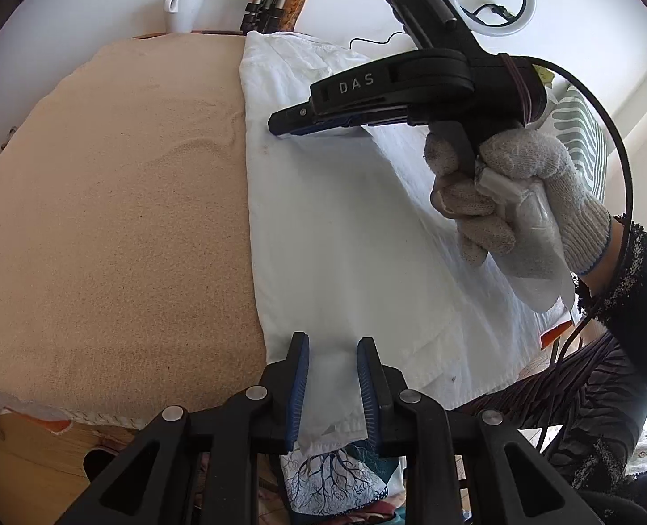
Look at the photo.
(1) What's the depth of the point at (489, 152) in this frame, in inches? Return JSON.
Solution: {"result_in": 4}
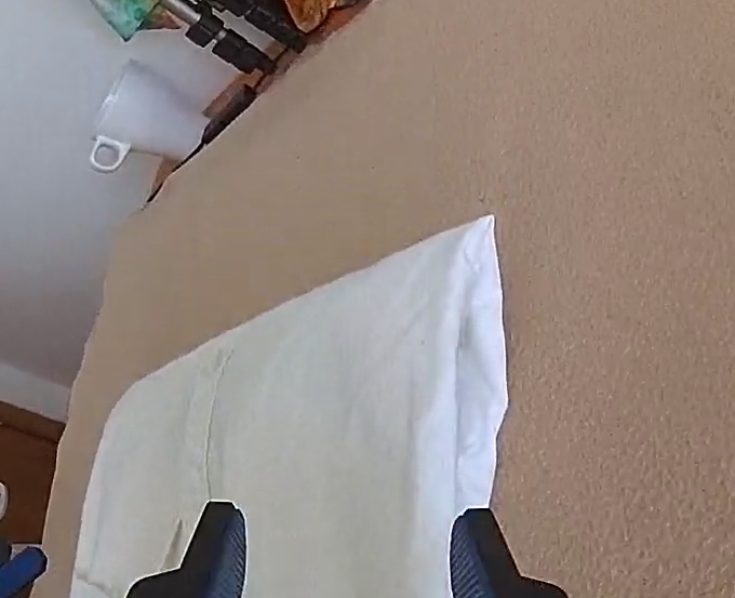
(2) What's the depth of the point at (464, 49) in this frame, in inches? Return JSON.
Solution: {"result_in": 12}
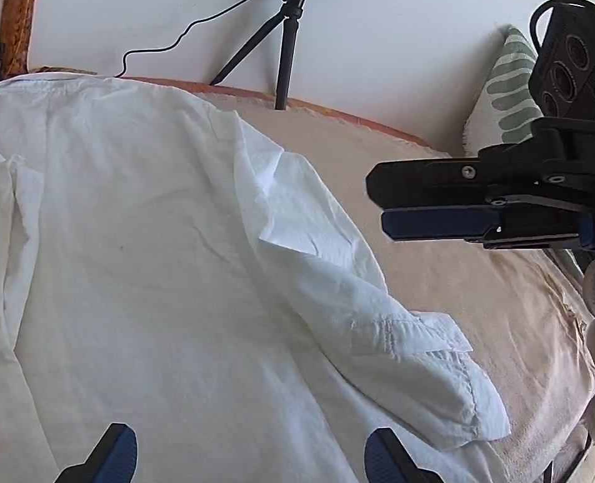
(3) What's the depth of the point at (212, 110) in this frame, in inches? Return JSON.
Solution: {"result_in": 16}
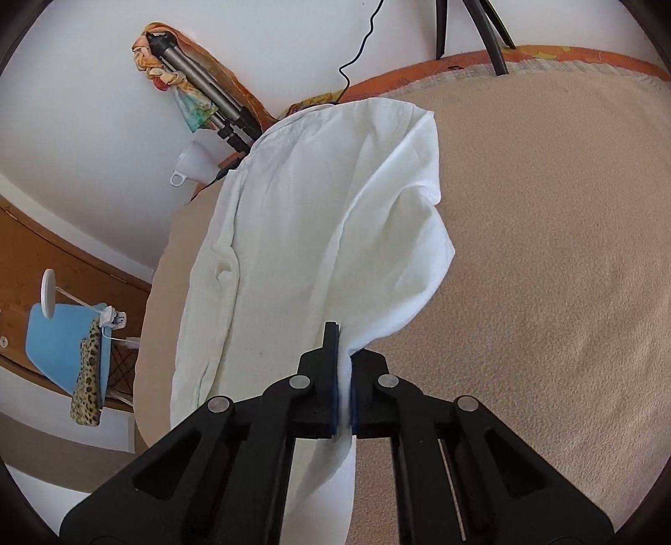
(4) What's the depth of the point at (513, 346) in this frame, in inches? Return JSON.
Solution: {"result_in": 5}
